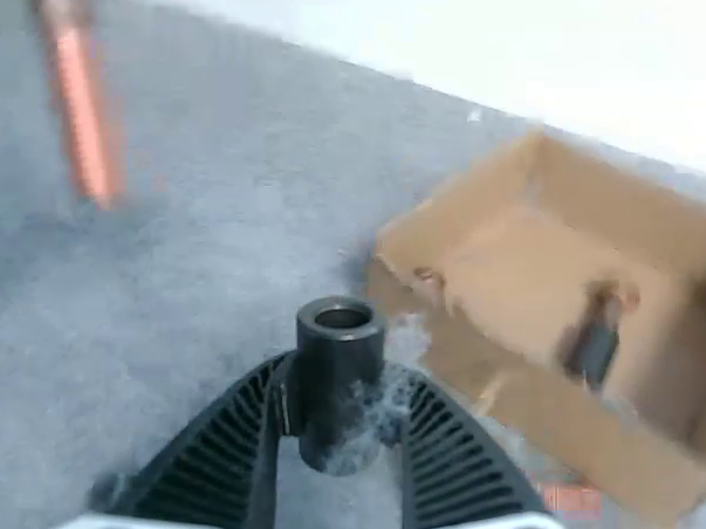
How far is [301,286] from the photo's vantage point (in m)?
0.283

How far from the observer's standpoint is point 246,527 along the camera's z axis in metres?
0.078

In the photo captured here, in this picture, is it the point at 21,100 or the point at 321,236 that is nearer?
the point at 321,236

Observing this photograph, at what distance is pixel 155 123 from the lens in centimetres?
39.9

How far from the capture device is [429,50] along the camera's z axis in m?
0.458

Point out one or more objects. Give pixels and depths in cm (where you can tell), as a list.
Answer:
- sleeve (340, 359): 10.4 cm
- bolt (83, 110)

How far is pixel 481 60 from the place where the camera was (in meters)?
0.440

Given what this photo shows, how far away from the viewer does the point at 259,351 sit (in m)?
0.250

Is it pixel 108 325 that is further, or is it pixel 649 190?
pixel 649 190

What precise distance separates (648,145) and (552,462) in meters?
0.302

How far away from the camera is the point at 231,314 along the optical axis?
267mm

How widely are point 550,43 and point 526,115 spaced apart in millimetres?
60

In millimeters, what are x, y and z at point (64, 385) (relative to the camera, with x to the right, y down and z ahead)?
(-123, 52, 232)

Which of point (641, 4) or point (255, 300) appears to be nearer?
point (255, 300)

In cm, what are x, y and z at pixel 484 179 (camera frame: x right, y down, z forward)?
(7.4, -4.8, 29.6)

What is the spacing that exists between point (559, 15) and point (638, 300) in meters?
0.230

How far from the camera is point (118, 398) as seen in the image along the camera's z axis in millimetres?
228

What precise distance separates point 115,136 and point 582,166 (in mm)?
314
